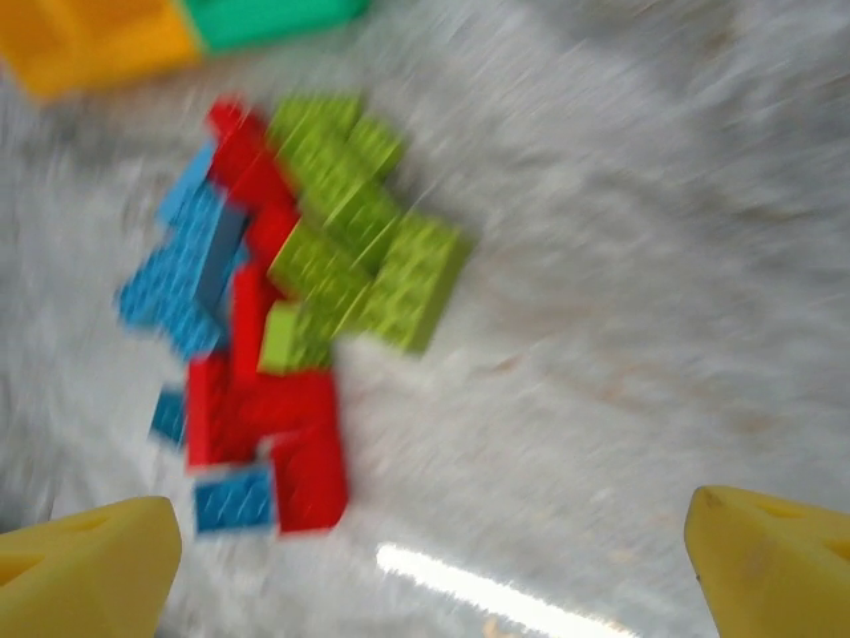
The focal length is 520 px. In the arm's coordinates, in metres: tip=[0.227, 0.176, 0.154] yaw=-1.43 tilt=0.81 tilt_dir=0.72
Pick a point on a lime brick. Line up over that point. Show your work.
Lime brick: at (429, 251)
Going straight down, the gripper lands at: (601, 464)
Error right in the image ~ -0.066 m
Error up in the image ~ 0.097 m
Image right, in the arm's axes = (cos(yaw), sin(yaw)) = (cos(-1.43), sin(-1.43)) = (0.140, -0.990)
Image up, in the arm's axes = (-sin(yaw), cos(yaw)) = (0.990, 0.140)
Move = error right * image right + error up * image up = -0.066 * (0.140, -0.990) + 0.097 * (0.990, 0.140) = (0.087, 0.079) m
Target = tip + move = (0.227, 0.176) + (0.087, 0.079) = (0.314, 0.255) m
Length of the move = sqrt(0.087**2 + 0.079**2) = 0.118 m
Lined up before the move (within 0.02 m)? 0.118 >= 0.02, so no
